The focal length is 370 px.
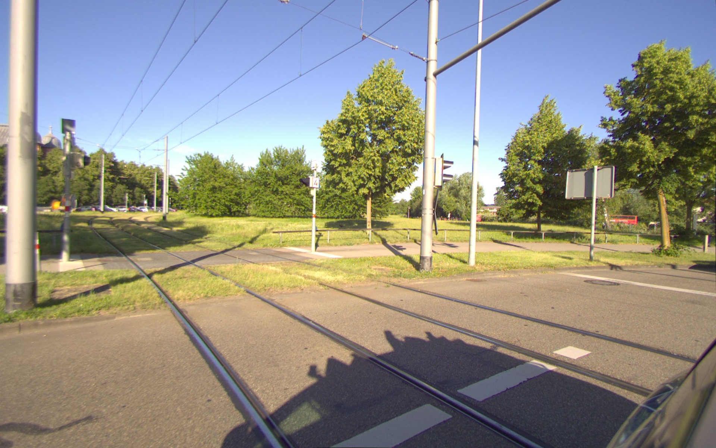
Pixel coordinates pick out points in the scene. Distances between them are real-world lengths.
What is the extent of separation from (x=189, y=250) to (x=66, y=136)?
5.19 meters

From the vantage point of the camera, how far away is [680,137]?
16.7 m

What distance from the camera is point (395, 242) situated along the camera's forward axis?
18.6 meters

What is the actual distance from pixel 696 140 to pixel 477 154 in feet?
35.7

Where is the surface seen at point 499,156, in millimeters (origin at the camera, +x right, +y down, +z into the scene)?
(10434, -4337, 26395)

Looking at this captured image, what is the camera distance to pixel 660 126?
56.7 feet

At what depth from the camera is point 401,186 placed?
66.6ft

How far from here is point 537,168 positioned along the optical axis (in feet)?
74.1

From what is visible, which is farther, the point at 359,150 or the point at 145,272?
the point at 359,150

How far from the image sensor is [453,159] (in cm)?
1023

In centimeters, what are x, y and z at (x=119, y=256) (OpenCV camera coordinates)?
(-740, 112, 1175)

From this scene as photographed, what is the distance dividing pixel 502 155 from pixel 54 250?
83.6 ft

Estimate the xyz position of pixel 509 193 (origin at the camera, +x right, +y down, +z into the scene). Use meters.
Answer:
(11.12, -1.82, 26.33)

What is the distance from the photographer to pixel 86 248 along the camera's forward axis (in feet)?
41.2

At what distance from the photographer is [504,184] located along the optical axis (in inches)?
1081

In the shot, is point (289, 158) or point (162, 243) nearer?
point (162, 243)

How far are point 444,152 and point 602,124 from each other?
40.8 ft

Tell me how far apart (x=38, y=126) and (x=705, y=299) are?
470 inches

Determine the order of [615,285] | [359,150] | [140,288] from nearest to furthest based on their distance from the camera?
[140,288] < [615,285] < [359,150]

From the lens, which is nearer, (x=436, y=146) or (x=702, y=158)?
(x=436, y=146)

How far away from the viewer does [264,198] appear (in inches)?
1828

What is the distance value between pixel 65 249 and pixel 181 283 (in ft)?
17.3

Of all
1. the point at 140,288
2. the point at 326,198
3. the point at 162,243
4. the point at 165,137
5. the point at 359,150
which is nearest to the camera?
the point at 140,288
